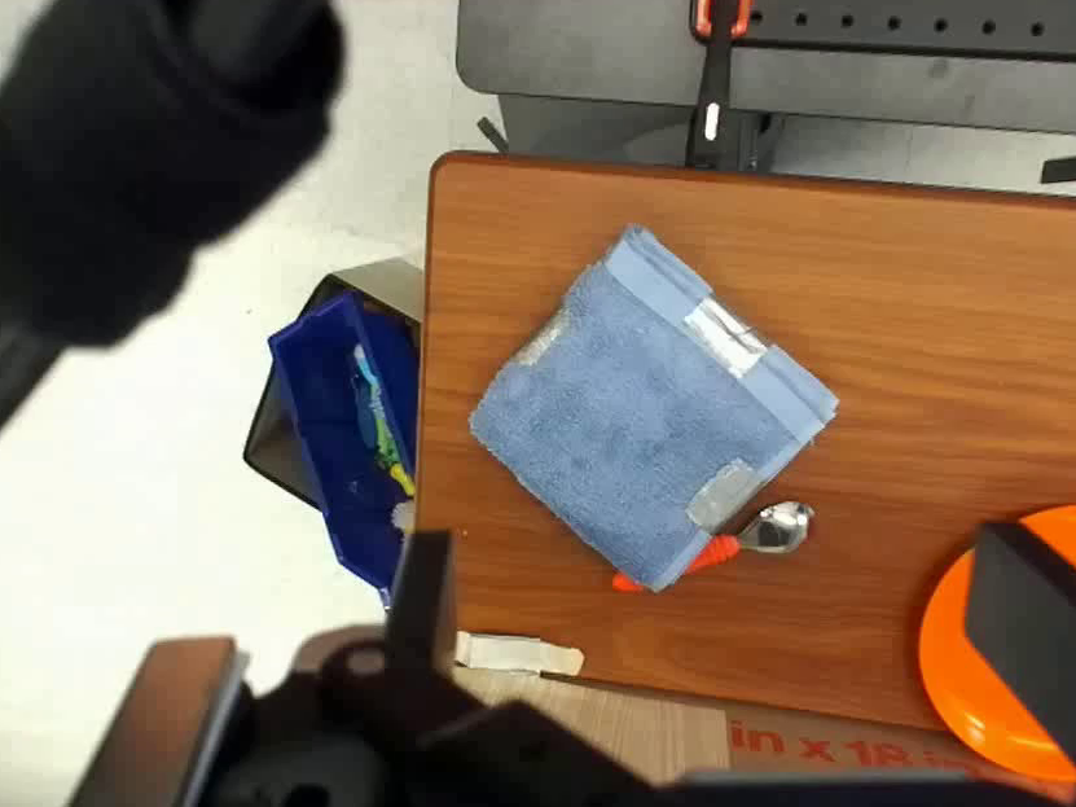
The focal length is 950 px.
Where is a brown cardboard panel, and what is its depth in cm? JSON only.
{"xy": [850, 737], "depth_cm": 61.3}
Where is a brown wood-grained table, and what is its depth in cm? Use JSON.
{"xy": [1017, 336], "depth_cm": 55.4}
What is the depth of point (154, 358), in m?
1.59
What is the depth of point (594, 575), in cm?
63.4
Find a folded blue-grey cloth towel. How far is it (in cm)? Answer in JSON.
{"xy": [628, 413], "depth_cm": 56.7}
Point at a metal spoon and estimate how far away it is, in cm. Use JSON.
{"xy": [781, 527], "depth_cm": 59.6}
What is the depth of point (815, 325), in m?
0.57
